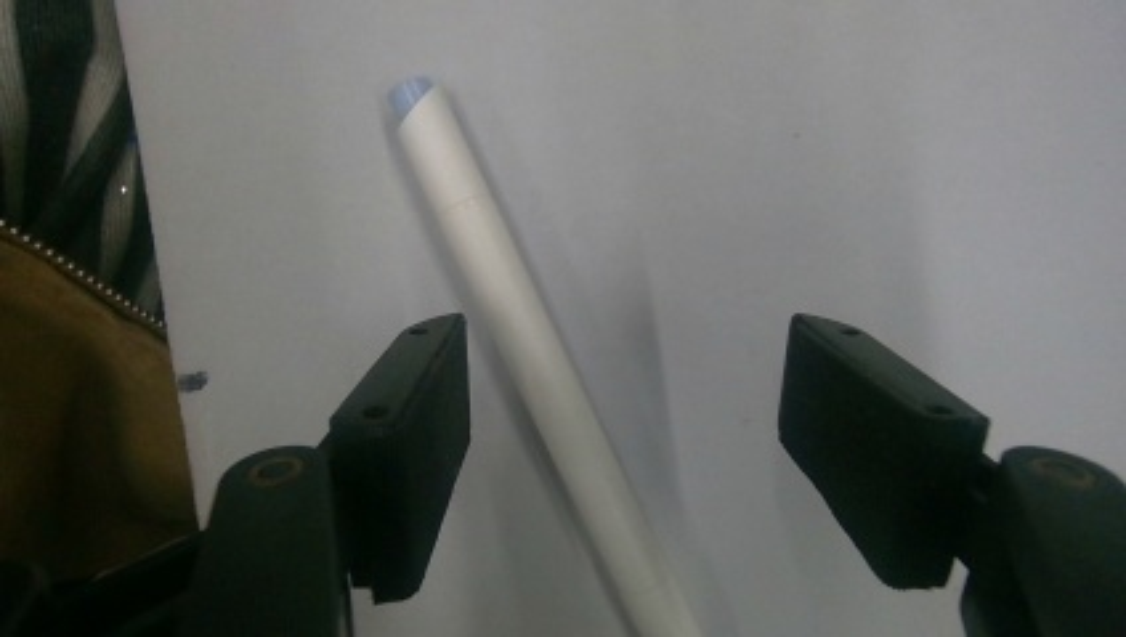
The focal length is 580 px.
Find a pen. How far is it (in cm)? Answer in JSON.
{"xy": [532, 346], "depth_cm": 12.7}
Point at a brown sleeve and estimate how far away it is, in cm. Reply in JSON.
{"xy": [80, 425], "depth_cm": 18.7}
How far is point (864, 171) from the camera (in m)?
0.143
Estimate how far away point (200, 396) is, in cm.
12.6
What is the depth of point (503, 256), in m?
0.128
